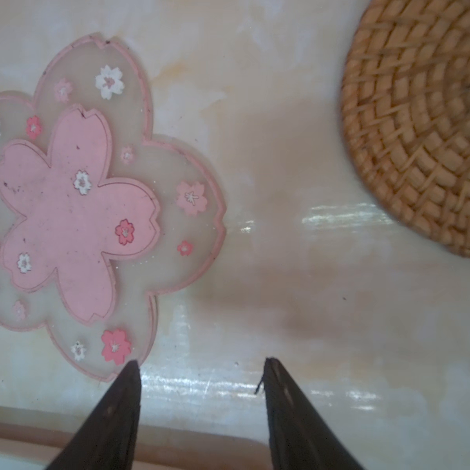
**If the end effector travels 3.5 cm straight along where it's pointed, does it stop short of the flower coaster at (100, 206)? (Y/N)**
Y

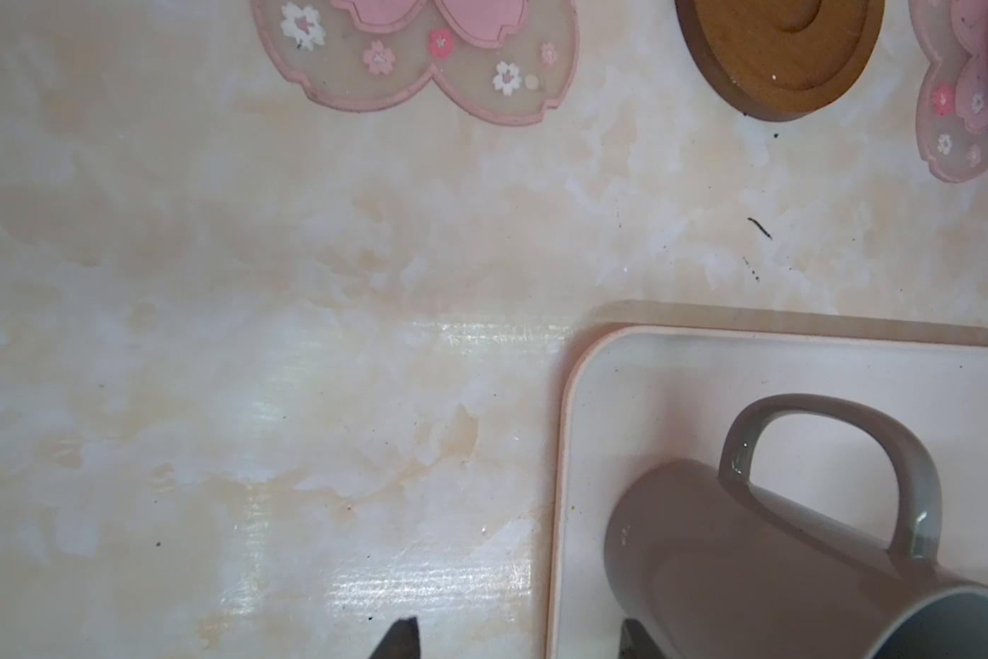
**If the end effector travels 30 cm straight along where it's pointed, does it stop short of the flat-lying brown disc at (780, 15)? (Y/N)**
N

